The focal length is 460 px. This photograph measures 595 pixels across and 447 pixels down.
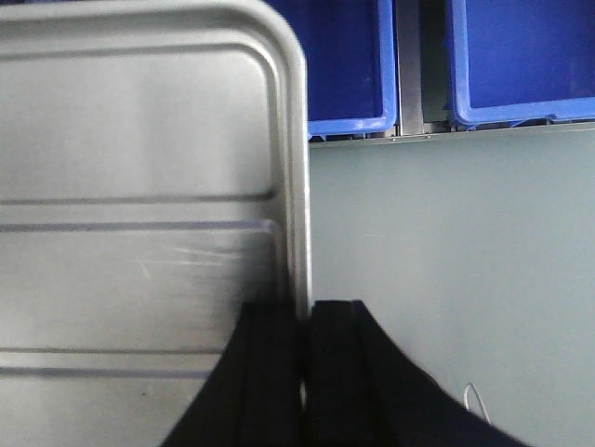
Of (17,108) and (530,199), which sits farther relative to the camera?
(530,199)

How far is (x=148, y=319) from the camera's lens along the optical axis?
12.7cm

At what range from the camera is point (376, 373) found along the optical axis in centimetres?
8.2

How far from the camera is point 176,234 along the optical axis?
11.9 cm

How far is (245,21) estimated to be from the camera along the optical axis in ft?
0.36

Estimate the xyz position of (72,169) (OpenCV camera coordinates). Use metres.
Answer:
(-0.057, -0.010, 0.117)

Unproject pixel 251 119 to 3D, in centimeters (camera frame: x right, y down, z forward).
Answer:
(-1.1, -2.2, 11.1)

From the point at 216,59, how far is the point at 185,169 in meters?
0.03

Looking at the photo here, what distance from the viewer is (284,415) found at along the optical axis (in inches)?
2.94

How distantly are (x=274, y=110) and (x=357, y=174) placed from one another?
81.7 centimetres

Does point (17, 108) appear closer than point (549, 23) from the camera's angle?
Yes

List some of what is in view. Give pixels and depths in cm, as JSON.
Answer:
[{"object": "tray", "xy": [139, 187], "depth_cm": 11.6}]

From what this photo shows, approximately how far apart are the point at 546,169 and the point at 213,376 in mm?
945

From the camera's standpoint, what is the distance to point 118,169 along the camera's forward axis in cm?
11.6

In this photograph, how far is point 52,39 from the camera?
0.11 metres

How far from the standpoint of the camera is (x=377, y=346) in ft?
0.30

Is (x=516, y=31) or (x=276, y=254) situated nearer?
(x=276, y=254)

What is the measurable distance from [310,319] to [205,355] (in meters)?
0.04
